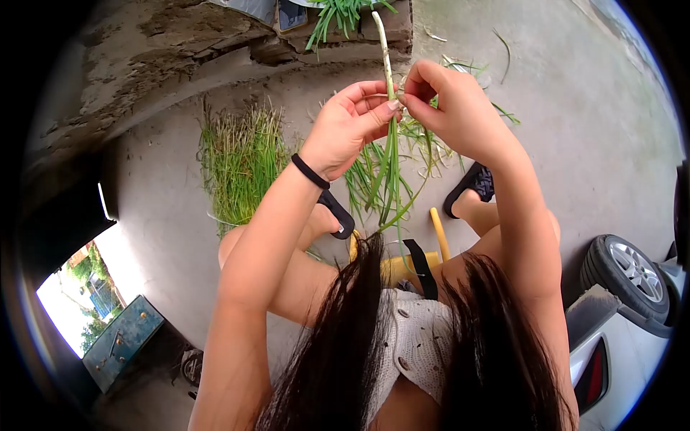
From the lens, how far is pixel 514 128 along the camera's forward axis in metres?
0.54

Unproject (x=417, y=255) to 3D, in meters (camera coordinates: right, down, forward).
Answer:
(0.143, 0.092, 0.488)

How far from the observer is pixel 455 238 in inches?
30.86

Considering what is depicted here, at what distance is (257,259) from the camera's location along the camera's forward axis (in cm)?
22.7

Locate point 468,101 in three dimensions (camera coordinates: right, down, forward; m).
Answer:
(0.091, -0.092, 0.144)

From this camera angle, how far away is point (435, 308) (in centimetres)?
31.0

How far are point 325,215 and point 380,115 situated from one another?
0.47 m

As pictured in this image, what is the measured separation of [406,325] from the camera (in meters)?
0.25

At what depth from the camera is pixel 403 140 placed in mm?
644

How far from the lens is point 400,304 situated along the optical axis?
0.945 ft

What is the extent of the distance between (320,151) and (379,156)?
0.50m

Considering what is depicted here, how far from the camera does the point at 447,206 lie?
66.3 centimetres

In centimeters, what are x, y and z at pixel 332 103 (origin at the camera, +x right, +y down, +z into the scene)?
(-2.4, -11.8, 21.1)

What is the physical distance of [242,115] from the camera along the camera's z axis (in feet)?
2.27

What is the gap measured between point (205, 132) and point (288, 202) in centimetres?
87.7
